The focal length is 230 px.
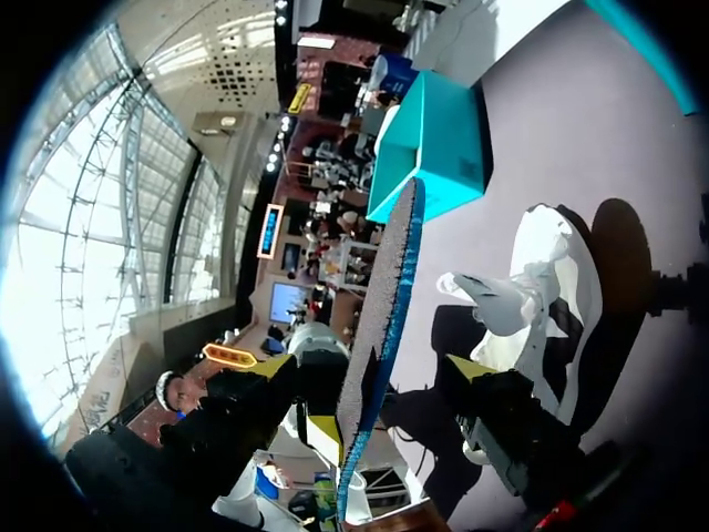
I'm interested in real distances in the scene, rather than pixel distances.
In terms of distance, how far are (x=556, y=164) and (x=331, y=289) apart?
2.809m

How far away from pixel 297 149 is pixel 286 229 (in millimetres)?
2304

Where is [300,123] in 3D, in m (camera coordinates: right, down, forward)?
(-1.888, -4.052, 5.227)

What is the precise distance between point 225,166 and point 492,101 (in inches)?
267.44

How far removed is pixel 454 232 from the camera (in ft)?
1.569

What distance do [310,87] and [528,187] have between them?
6289 mm

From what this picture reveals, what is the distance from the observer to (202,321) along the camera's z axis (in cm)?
503.6

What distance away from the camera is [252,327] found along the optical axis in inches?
245.64

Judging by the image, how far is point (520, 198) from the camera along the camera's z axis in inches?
11.63

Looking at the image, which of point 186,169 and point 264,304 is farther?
point 264,304

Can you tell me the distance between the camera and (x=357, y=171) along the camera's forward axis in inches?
174.54

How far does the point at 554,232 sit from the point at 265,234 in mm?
6883

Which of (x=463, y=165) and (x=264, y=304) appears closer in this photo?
(x=463, y=165)

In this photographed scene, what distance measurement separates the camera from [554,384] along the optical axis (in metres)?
0.143

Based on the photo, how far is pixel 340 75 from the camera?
405.8 cm

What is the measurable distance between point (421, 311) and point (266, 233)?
6.527 m

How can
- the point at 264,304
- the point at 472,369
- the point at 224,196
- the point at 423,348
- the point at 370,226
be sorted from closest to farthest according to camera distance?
the point at 472,369 → the point at 423,348 → the point at 370,226 → the point at 224,196 → the point at 264,304

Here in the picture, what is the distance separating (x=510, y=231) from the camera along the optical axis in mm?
315

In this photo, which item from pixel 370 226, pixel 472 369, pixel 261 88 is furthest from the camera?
pixel 261 88

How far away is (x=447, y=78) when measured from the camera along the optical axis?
37.9cm

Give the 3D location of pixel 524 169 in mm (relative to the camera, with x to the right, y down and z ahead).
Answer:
(243, -163, 283)

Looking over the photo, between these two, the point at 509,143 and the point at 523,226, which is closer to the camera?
the point at 523,226

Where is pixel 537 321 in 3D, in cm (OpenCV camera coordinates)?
(14.3, 4.2, 15.9)
